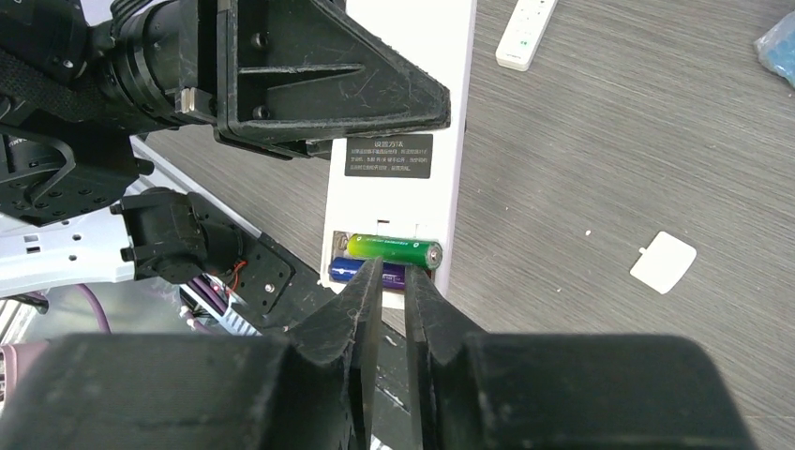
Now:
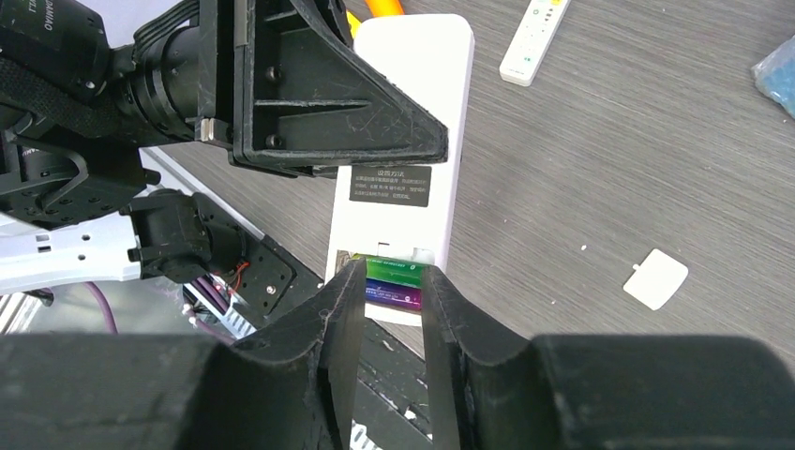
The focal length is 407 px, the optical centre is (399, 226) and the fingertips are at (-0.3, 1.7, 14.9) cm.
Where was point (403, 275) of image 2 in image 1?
[405, 254]
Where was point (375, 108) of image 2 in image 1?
[369, 71]
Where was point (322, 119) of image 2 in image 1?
[312, 87]
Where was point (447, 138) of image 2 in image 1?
[449, 101]
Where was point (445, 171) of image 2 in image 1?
[448, 137]
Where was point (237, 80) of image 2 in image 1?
[220, 47]
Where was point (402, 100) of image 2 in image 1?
[398, 61]
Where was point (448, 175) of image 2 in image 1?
[452, 143]
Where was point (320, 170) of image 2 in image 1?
[313, 146]
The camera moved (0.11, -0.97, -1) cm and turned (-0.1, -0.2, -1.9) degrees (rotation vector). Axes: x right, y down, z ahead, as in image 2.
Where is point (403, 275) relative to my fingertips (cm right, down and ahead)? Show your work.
Match in image 1: (405, 254)
Lens distortion: small
Without the rotation = (405, 254) rotated by (0.1, 0.2, 1.9) degrees = (406, 253)
Shift in y = 253 − 275 = -22 px
Pixels from centre = 253 − 226 = 27 px
Depth = (focal length × move down − pixels from centre × move ahead) ÷ shift = (407 × (-0.97) − 27 × (-1)) ÷ (-22) = (-394.79 − (-27)) ÷ (-22) = -367.79 ÷ (-22) = 16.7 cm
Right of the camera = (x − centre x) × depth ÷ focal length = (403 − 399) × 16.7 ÷ 407 = 0.2 cm
Down from the camera = (y − centre y) × depth ÷ focal length = (275 − 226) × 16.7 ÷ 407 = 2.0 cm
Offset = (right, down, depth) − fingertips = (0.2, 2.0, 16.7) − (-0.3, 1.7, 14.9) = (0.5, 0.3, 1.8) cm
Would the fingertips close on that exact spot? maybe
